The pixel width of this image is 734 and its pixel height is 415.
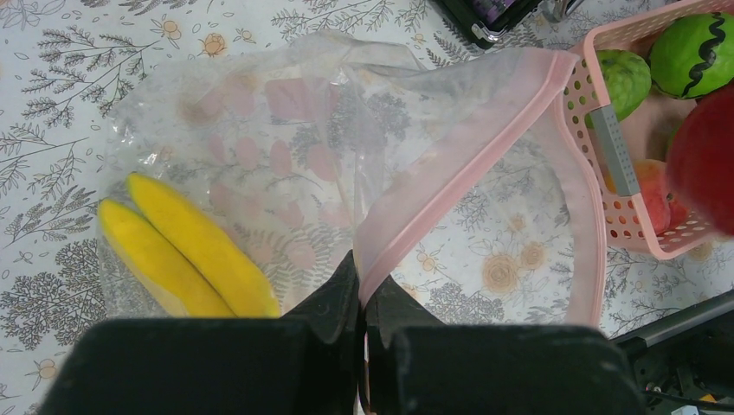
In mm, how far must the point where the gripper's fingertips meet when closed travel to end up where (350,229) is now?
197

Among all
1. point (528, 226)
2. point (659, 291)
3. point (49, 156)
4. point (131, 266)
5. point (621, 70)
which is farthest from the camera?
point (659, 291)

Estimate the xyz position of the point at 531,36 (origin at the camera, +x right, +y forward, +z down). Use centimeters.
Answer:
(17.4, 39.7, -18.8)

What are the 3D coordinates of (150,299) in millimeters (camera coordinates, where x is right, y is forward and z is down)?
(-183, 309, 74)

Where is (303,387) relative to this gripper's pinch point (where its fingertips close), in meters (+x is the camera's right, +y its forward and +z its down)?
(-0.005, -0.109, 0.000)

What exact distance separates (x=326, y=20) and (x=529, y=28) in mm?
218

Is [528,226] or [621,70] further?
[528,226]

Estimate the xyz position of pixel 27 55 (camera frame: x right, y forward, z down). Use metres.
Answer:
(-0.275, 0.298, -0.126)

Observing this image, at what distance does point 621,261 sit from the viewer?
0.408 meters

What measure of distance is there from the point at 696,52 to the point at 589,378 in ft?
1.535

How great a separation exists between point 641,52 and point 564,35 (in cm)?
9.1

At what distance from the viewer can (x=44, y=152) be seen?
0.975 ft

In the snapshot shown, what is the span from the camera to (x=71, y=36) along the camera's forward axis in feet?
1.000

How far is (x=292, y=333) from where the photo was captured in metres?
0.036

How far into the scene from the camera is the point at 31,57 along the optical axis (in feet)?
0.978

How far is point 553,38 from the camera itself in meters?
0.401

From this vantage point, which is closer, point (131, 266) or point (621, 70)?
point (131, 266)

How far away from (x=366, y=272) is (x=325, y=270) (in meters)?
0.234

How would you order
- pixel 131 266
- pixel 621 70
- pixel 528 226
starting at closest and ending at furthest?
pixel 131 266, pixel 621 70, pixel 528 226

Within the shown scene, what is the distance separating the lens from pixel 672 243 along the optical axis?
333 mm

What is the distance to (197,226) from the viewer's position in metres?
0.291

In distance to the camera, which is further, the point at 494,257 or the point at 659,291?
the point at 659,291

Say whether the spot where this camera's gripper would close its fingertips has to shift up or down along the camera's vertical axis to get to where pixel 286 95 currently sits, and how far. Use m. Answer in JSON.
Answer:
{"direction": "up", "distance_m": 0.125}

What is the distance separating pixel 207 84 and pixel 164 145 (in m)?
0.065

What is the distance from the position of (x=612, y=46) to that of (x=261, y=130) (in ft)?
1.216

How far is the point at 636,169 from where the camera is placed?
340 millimetres

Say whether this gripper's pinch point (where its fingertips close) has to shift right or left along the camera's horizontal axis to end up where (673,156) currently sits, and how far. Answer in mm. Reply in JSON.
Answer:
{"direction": "right", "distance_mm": 148}
